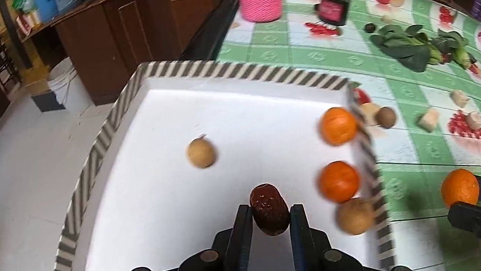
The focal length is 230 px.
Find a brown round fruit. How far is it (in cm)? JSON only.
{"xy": [386, 116], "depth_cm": 22.1}
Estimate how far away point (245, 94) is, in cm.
23.5
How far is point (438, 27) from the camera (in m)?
0.43
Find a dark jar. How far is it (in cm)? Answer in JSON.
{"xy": [332, 8], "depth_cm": 34.9}
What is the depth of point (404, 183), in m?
0.19
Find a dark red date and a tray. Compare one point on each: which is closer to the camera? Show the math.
Dark red date: pixel (269, 208), depth ≈ 11.8 cm
Tray: pixel (239, 71), depth ≈ 21.8 cm
Depths: 11.8 < 21.8
Closer to the camera: dark red date
